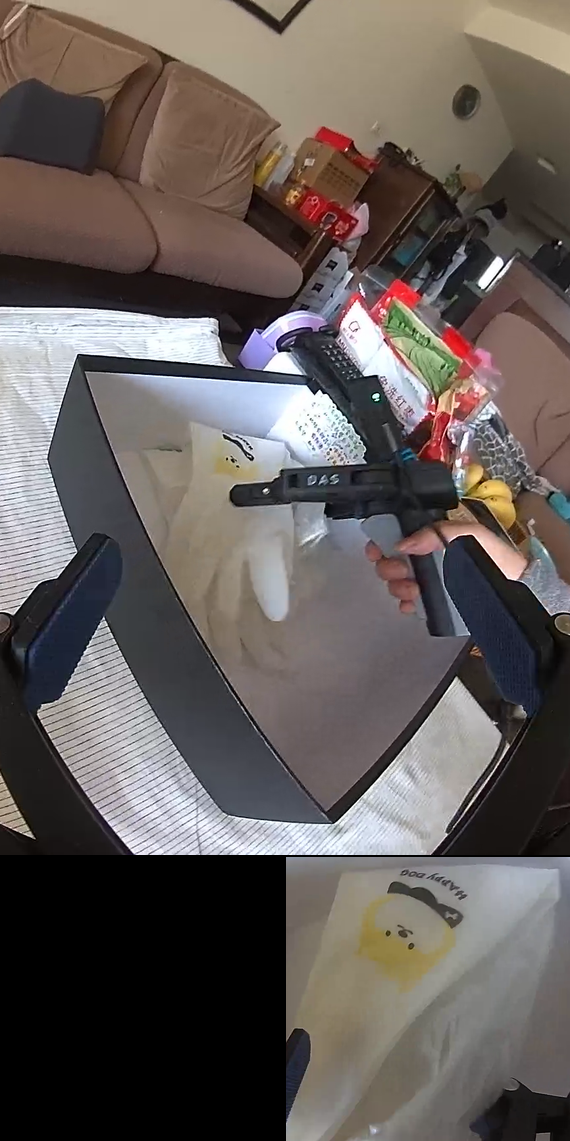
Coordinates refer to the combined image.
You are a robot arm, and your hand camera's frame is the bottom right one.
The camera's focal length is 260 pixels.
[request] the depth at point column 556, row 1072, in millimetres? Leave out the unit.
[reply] 180
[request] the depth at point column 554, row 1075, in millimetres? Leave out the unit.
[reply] 180
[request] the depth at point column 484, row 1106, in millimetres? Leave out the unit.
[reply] 85
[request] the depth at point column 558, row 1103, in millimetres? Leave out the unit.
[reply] 75
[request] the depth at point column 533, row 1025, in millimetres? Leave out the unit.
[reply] 189
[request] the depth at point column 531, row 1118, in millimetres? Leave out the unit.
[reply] 67
